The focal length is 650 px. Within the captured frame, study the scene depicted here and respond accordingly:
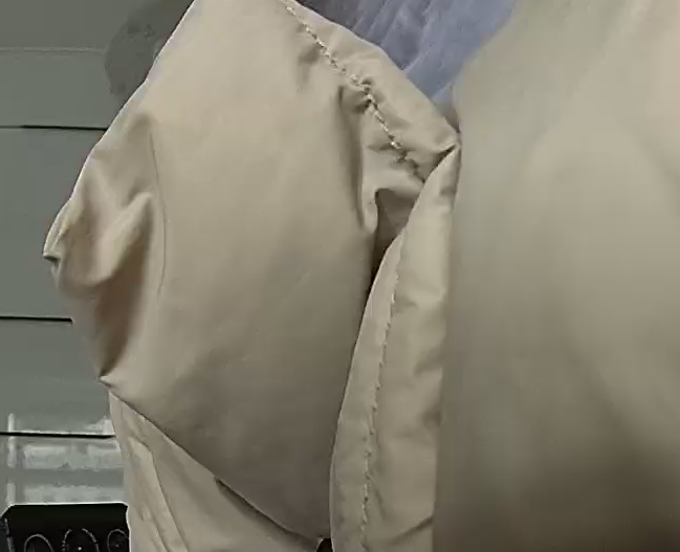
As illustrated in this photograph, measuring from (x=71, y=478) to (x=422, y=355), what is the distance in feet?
7.46

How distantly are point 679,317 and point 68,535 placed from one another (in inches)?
10.83

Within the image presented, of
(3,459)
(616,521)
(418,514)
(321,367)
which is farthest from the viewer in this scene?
(3,459)

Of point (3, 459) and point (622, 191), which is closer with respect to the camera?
point (622, 191)

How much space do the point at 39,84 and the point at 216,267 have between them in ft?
8.19

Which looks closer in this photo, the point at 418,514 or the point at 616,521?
the point at 616,521

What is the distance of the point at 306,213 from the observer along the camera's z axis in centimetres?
12.5

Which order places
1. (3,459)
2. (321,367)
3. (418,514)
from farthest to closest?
(3,459) → (321,367) → (418,514)

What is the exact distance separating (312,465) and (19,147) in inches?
95.28

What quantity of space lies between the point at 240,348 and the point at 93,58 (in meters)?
2.52

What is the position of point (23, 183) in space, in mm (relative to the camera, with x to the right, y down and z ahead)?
(-1166, -373, 2142)

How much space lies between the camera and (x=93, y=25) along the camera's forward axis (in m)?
2.19

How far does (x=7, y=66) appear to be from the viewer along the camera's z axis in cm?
218.3

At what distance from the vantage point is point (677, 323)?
0.06 meters

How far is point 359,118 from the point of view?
127mm

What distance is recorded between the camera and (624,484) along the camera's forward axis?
0.06 meters

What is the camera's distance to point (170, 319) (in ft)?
0.43

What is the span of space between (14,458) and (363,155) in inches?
89.87

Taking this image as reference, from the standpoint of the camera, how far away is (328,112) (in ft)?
0.42

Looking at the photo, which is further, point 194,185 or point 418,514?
point 194,185

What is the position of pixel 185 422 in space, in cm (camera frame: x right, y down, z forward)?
(-3.3, 3.0, 13.2)

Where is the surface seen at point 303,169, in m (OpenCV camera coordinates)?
(-0.008, -0.021, 0.127)

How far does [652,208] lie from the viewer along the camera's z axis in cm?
6.3
